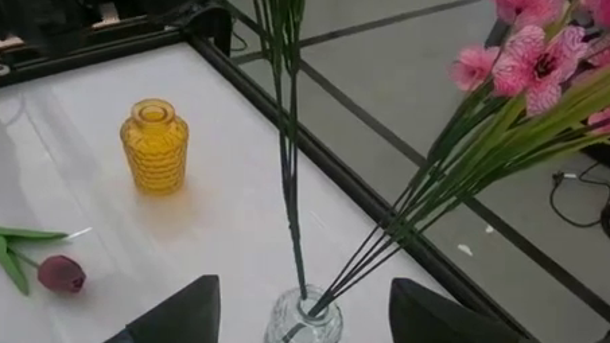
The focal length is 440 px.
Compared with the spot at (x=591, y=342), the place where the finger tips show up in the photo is higher.
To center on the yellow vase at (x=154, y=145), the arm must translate left.
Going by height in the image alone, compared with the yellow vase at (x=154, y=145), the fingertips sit lower.
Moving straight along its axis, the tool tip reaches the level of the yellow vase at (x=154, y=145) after 361 mm.
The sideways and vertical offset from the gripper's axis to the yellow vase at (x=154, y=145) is 131 mm left and 35 mm down.
